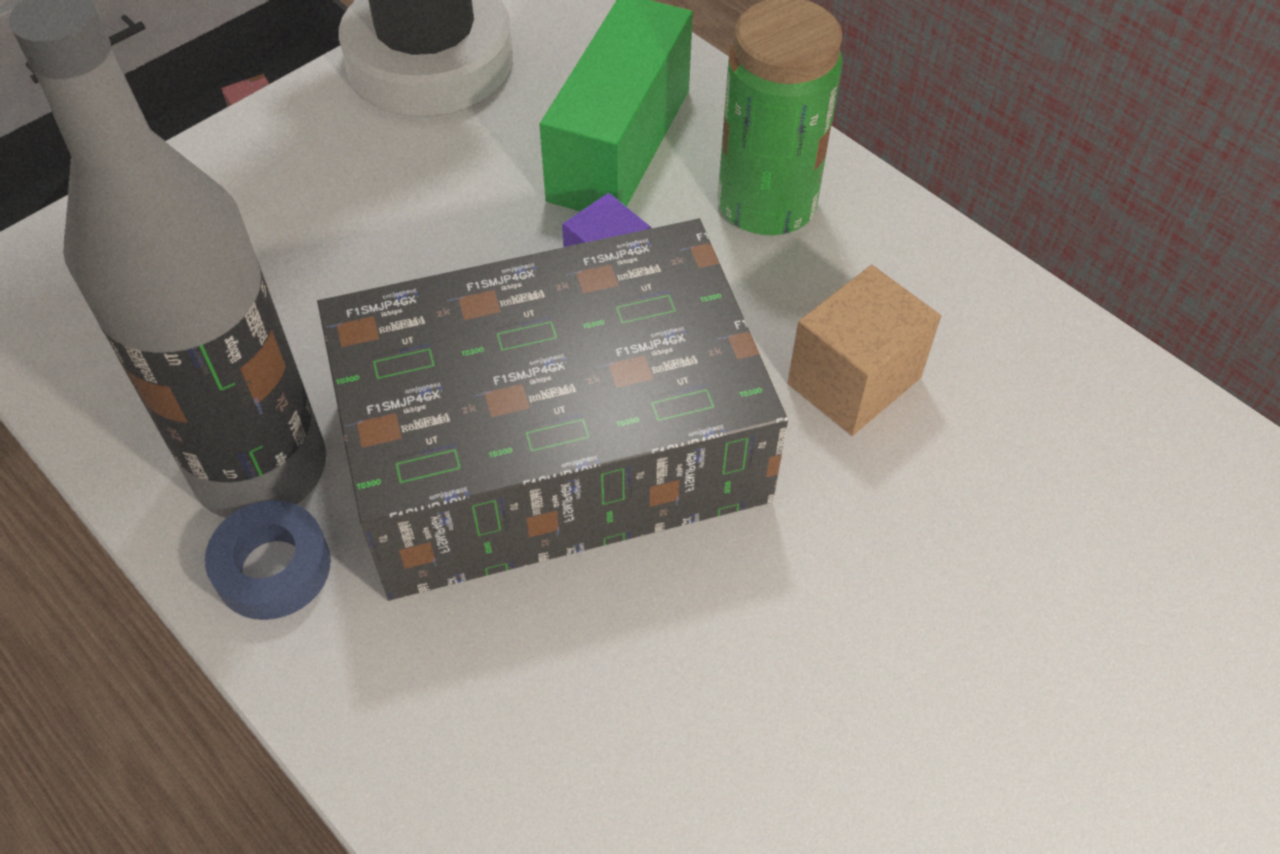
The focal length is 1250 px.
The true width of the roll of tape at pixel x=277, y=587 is 6.0 cm.
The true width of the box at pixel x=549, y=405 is 21.2 cm.
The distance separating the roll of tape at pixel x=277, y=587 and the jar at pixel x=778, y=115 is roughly 37.6 cm.
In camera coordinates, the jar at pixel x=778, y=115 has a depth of 71.0 cm.
